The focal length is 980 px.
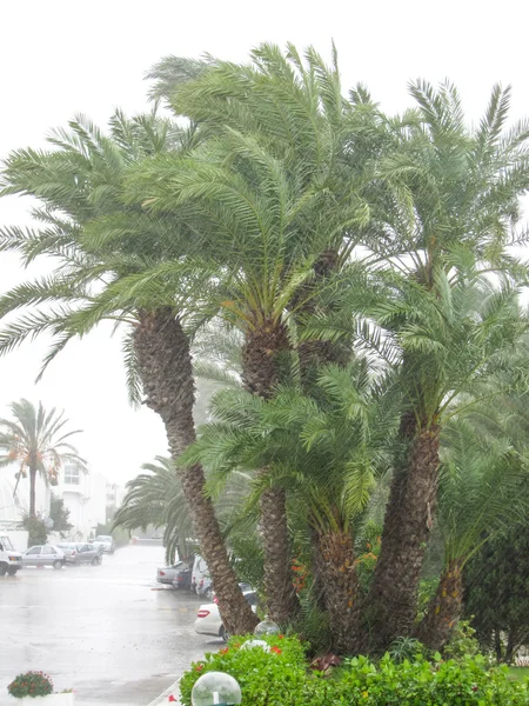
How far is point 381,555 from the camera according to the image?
44.2ft

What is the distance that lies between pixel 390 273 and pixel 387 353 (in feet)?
3.72

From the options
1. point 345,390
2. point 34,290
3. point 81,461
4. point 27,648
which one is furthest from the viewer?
point 81,461

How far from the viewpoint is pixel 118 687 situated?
16.2 m

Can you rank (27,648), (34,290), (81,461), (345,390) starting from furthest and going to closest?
(81,461) > (27,648) > (34,290) > (345,390)

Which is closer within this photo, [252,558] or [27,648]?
[252,558]

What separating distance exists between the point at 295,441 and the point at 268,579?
116 inches

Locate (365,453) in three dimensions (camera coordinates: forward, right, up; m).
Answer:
(11.02, 1.13, -1.13)

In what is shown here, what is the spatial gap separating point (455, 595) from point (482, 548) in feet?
12.7

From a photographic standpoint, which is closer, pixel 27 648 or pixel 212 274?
pixel 212 274

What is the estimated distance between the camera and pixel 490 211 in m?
13.6

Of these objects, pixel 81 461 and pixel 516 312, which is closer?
pixel 516 312

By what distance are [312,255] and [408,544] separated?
4.00 meters

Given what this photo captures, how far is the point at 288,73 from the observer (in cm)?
1212

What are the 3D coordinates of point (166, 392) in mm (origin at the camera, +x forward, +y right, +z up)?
(14352, -1434, -575)

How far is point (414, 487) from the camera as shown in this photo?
501 inches

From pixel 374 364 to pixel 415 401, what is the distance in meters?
1.90

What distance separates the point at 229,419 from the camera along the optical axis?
41.4 feet

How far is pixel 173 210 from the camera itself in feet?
40.6

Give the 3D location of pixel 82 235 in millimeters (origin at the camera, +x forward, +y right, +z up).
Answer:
(12914, -2388, 1538)

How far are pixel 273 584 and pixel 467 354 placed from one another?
4478mm

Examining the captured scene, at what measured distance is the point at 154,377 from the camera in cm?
1432

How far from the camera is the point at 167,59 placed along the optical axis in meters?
19.9
